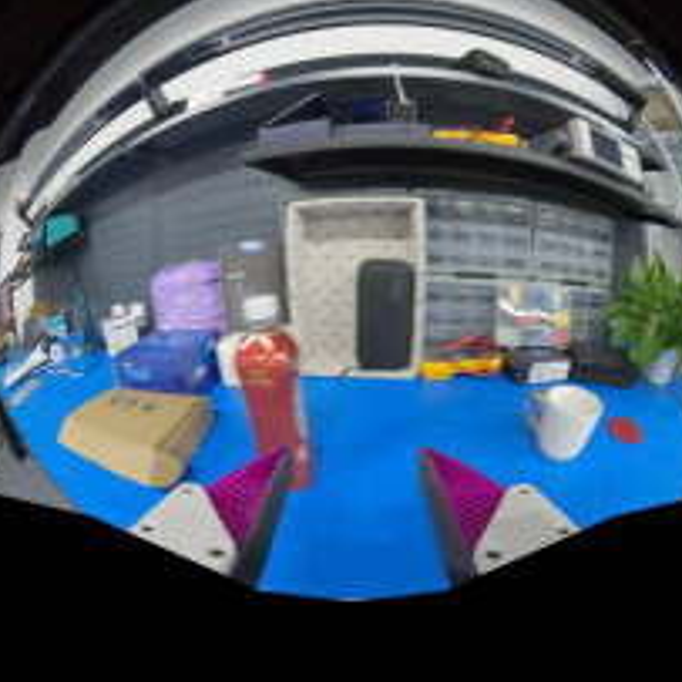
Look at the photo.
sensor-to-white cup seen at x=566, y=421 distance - 267 millimeters
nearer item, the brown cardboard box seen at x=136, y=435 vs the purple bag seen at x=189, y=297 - the brown cardboard box
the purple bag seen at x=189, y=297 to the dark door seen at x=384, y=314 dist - 445 millimeters
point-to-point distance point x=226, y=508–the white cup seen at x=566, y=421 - 364 millimeters
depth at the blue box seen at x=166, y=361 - 465 millimeters
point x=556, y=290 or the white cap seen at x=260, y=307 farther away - point x=556, y=290
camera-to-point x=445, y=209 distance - 542 millimeters
